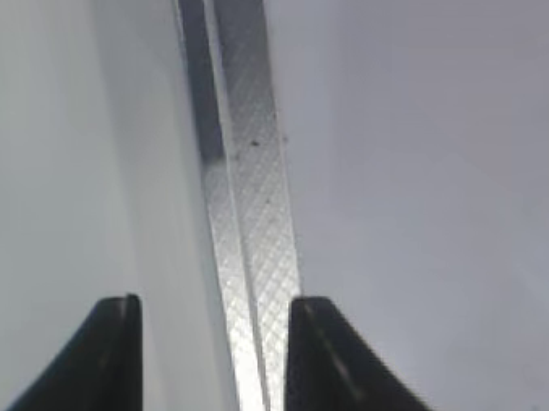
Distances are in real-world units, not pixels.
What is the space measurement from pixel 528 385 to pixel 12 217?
0.123 meters

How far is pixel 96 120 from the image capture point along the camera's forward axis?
0.543 feet

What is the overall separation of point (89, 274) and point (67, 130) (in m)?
0.034

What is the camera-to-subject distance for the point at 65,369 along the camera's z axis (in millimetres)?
91

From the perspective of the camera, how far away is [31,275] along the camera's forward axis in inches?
7.01

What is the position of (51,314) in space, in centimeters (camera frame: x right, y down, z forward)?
(-5.2, 2.5, 18.2)

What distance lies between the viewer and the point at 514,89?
16.3 cm

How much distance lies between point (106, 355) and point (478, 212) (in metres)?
0.102

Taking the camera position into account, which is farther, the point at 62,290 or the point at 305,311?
the point at 62,290

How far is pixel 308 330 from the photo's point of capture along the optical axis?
4.17 inches

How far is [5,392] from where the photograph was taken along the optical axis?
19.0 cm

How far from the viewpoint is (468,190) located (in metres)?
0.172

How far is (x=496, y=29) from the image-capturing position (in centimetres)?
15.8

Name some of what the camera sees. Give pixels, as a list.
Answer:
- frame rail (232, 156)

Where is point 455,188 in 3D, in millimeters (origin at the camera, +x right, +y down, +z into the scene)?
(38, -4, 172)

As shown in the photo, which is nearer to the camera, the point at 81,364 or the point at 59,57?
the point at 81,364
